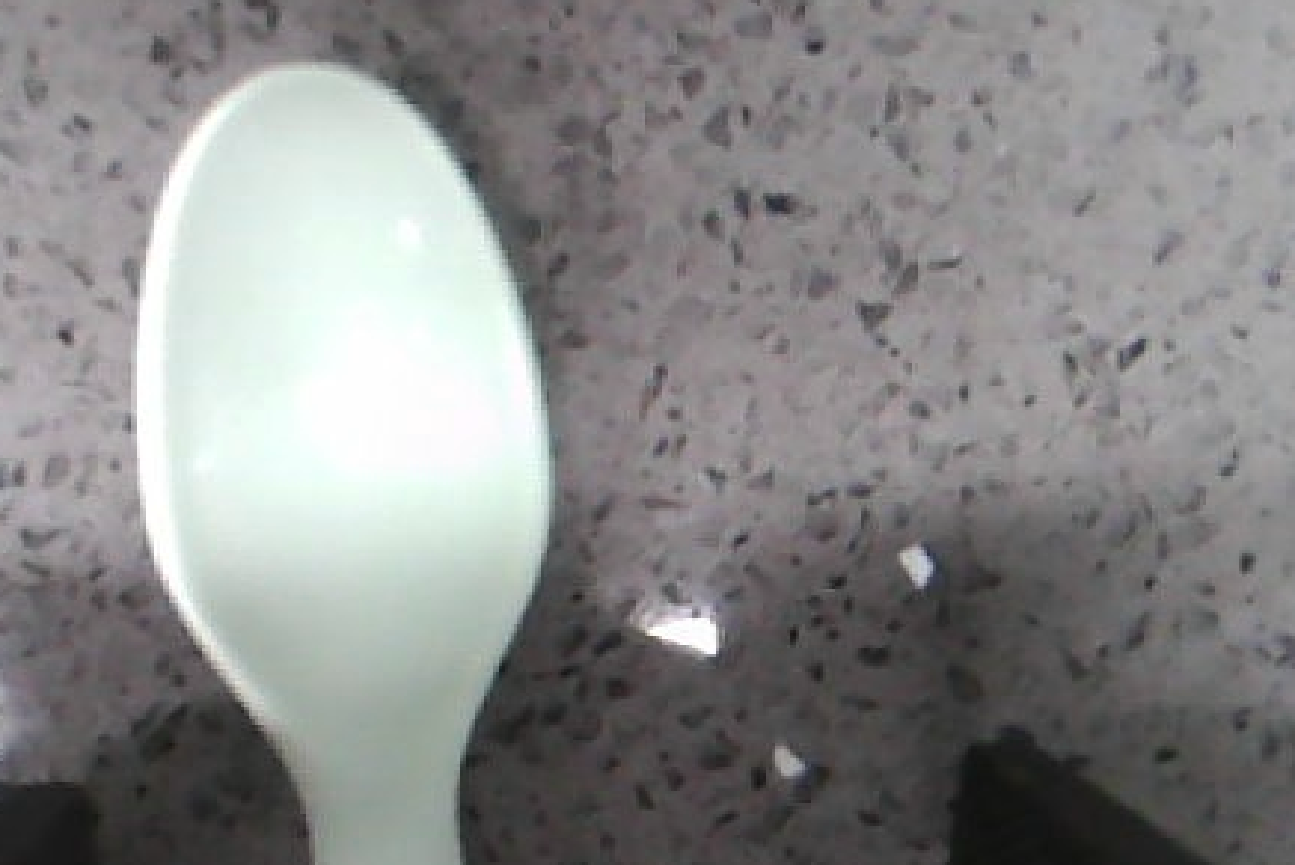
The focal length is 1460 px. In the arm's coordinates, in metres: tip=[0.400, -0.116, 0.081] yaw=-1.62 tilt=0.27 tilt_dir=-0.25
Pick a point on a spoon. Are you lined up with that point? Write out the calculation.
Spoon: at (343, 426)
Going straight down, the gripper lands at: (513, 819)
Gap right in the image ≈ -0.014 m
Gap up in the image ≈ 0.035 m
Image right, in the arm's axes = (cos(yaw), sin(yaw)) = (cos(-1.62), sin(-1.62)) = (-0.049, -0.999)
Image up, in the arm's axes = (-sin(yaw), cos(yaw)) = (0.999, -0.049)
Move = gap right × image right + gap up × image up = -0.014 × (-0.049, -0.999) + 0.035 × (0.999, -0.049) = (0.036, 0.012) m
Goal = tip + move = (0.400, -0.116) + (0.036, 0.012) = (0.436, -0.104) m
Length of the move = √(0.036² + 0.012²) = 0.038 m
Lined up (within 0.02 m)? 0.038 ≥ 0.02, so no
